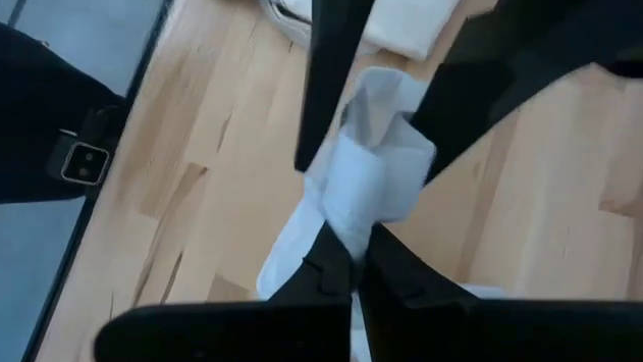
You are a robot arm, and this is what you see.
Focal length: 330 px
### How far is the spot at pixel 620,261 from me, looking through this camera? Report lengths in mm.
256

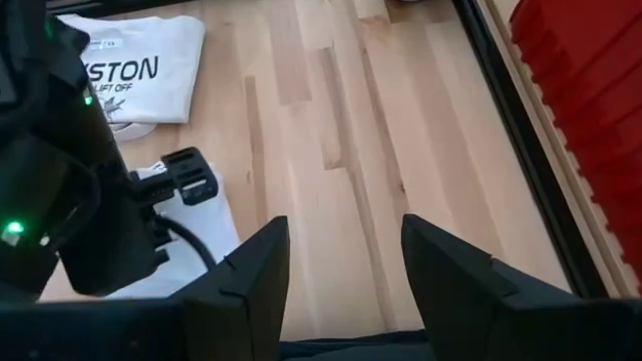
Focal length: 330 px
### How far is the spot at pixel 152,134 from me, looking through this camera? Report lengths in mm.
438

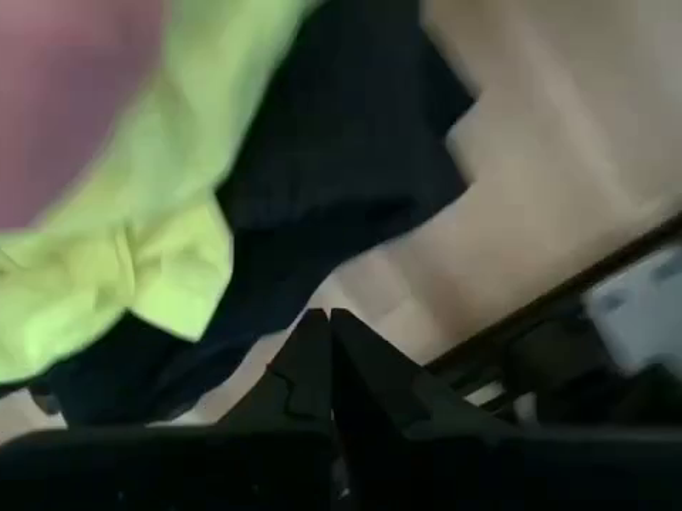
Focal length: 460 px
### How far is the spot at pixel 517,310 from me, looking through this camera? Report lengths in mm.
288

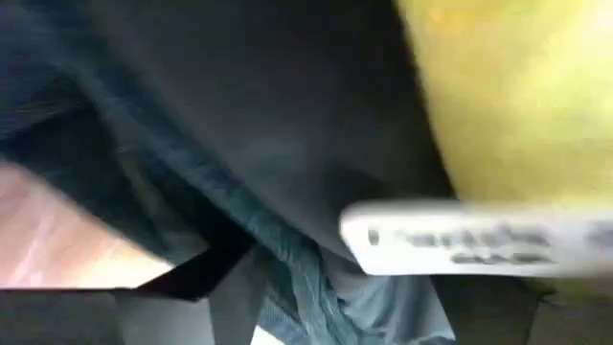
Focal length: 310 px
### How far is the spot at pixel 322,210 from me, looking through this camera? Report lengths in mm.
74

